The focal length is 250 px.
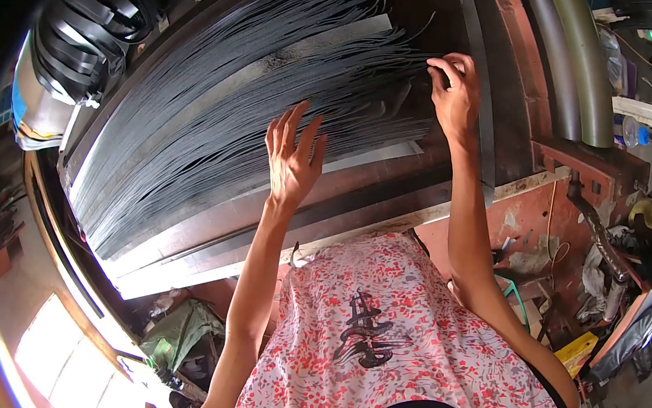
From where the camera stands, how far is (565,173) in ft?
1.192

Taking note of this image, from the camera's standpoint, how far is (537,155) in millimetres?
365

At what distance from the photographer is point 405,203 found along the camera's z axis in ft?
1.538

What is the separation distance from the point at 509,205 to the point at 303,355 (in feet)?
4.995

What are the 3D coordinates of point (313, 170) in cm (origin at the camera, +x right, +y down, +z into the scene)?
(-1.9, -5.1, 38.0)

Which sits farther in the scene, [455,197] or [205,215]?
[205,215]

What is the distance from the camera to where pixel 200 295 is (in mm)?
1891

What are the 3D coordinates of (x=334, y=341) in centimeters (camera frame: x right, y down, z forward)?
(0.6, 14.5, 23.2)

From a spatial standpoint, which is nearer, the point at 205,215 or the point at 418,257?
the point at 418,257

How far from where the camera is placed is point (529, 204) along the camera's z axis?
1.180 metres

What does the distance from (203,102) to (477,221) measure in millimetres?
525

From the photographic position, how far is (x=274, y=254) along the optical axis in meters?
0.386

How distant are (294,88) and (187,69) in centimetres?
23.7

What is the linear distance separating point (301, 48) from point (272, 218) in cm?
28.2

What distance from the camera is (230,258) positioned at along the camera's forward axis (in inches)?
24.31

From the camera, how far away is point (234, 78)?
378 millimetres

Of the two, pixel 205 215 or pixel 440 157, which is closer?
pixel 440 157

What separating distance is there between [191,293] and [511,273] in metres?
2.630

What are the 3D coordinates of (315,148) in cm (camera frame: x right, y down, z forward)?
(-1.7, -8.8, 38.4)

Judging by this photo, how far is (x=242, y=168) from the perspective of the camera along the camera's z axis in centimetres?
47.0

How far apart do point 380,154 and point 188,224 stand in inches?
19.92
